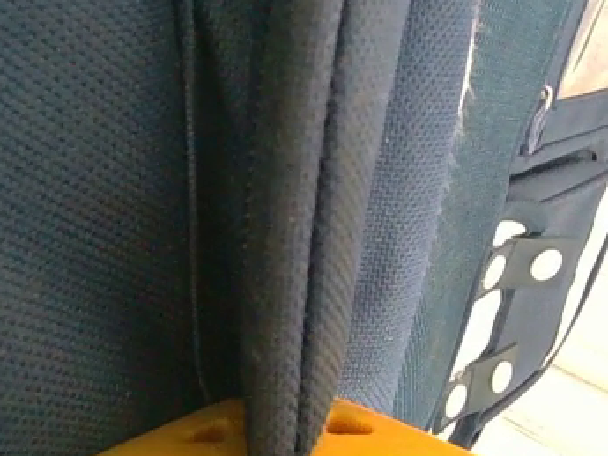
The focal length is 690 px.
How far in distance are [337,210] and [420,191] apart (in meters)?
0.020

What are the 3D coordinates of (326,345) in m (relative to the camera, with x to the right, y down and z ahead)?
(0.002, 0.012, 0.072)

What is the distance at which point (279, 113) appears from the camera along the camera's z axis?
0.065m

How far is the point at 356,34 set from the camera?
64 millimetres

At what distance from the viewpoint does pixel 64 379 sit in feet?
0.238

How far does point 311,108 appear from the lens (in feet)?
0.211

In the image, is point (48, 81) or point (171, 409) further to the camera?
point (171, 409)

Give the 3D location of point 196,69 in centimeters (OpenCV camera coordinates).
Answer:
(-1.1, -1.7, 7.1)

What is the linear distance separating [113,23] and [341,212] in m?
0.029

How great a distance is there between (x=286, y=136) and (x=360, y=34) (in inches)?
0.47

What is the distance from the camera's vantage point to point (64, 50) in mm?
62

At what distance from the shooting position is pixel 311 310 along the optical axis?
0.234ft

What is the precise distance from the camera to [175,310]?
8.0cm

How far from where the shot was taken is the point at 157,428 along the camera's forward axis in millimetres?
84

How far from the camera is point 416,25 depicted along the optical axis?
7.7cm

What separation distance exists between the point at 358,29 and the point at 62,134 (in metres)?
0.030

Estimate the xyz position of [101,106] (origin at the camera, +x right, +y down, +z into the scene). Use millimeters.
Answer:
(-20, -12, 66)

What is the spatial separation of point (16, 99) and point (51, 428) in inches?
1.38
